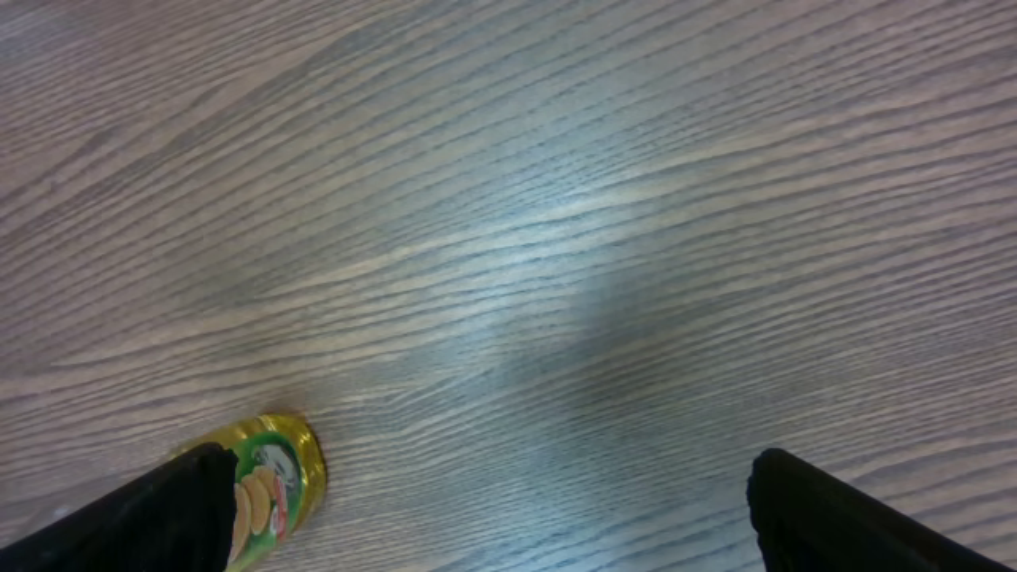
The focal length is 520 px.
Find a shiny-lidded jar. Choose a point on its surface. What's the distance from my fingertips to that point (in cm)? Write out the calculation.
Where the fingertips would meet: at (502, 473), depth ~ 9.5 cm
Shiny-lidded jar: at (280, 477), depth ~ 24.4 cm
Ahead = object depth - fingertip depth = 24.4 - 9.5 = 14.9 cm
Right of the fingertips ~ -10.6 cm
Down from the fingertips ~ 5.7 cm
Distance = sqrt(ahead**2 + right**2 + down**2) = sqrt(14.9**2 + (-10.6)**2 + 5.7**2) = 19.2 cm
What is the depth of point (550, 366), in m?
0.262
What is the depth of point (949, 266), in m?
0.236
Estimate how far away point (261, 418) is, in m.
0.273
